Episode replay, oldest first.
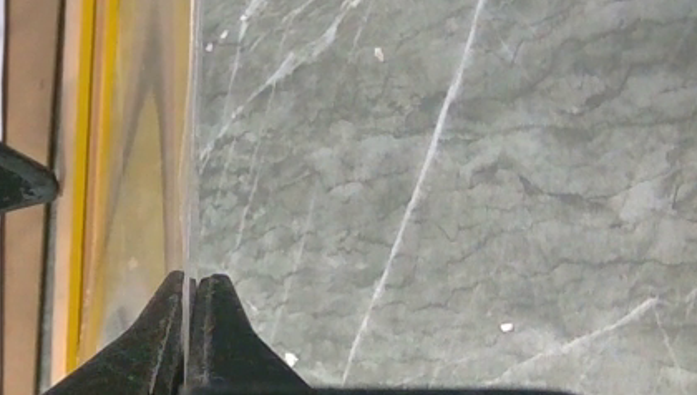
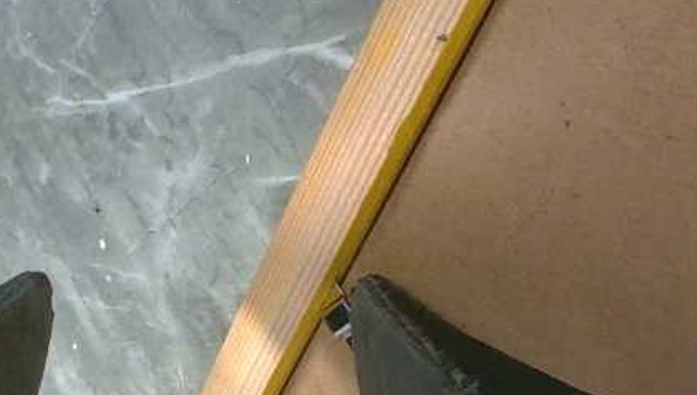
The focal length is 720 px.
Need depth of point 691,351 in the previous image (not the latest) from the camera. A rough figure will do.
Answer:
0.22 m from the camera.
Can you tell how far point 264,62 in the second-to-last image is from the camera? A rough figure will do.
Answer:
Roughly 0.31 m.
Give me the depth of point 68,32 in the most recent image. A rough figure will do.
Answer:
0.21 m or so.
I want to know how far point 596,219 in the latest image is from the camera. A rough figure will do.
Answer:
The depth is 0.13 m.
